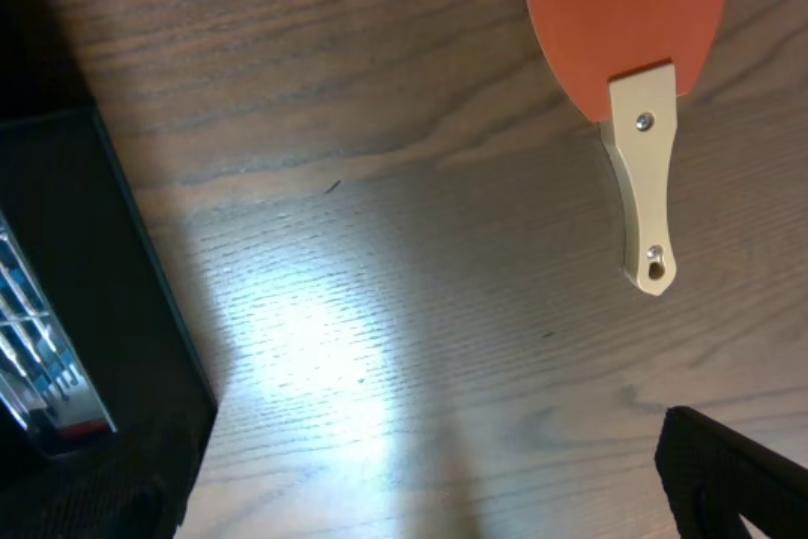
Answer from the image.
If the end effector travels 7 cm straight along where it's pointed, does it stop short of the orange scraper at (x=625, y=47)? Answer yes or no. yes
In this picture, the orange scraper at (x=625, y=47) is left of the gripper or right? right
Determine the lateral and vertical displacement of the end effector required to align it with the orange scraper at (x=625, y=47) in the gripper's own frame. 9.5 cm right, 7.1 cm up
